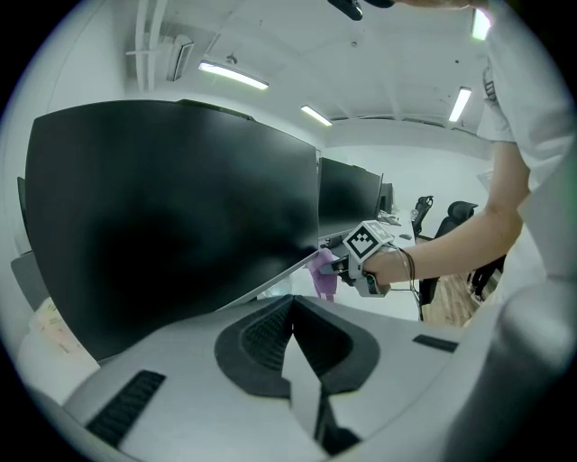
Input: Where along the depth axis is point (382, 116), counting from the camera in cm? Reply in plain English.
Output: 291 centimetres, roughly.
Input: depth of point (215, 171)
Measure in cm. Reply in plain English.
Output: About 17 centimetres from the camera.
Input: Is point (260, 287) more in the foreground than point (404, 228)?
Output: Yes.
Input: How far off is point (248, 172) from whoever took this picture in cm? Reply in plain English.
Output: It's 21 centimetres away.
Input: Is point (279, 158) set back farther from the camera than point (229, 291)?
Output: Yes.
